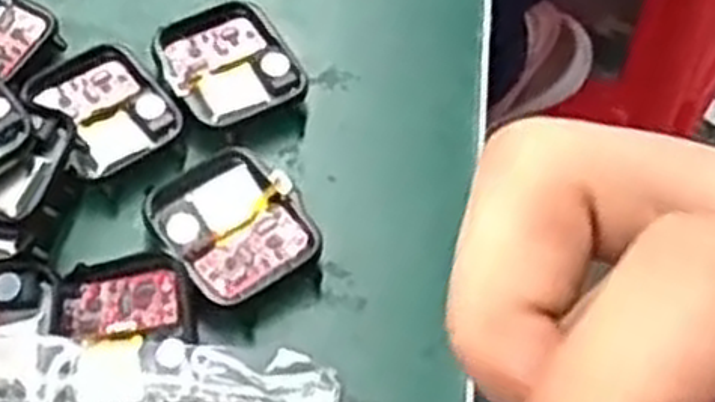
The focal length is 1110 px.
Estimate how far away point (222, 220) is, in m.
0.299
